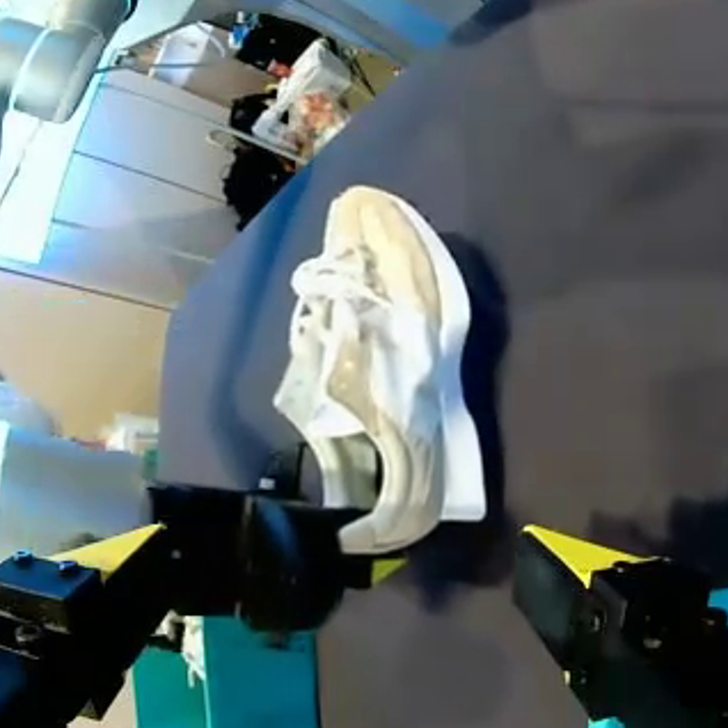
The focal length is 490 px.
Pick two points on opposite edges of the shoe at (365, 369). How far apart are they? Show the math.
Actual span ≈ 12.9 cm
Endpoints: (284, 376), (458, 362)
Span in pixels = √((458 - 284)² + (376 - 362)²) = 175 px
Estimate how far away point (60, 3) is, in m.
0.488
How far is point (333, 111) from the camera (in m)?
2.303
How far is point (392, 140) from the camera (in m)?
0.568
